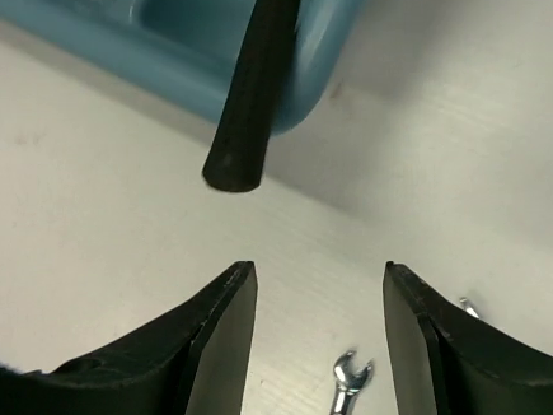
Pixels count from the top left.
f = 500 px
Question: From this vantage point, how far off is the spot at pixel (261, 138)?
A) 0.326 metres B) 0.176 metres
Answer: B

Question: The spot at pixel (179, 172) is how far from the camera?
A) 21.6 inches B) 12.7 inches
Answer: B

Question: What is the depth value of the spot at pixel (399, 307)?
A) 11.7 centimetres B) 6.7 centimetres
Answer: A

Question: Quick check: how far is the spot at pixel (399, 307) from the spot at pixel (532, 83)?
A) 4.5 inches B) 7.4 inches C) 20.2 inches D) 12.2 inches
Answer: B

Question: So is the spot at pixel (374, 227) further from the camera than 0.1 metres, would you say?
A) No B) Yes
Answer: B

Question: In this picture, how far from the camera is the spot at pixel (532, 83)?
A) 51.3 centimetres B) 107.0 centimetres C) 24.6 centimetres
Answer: C

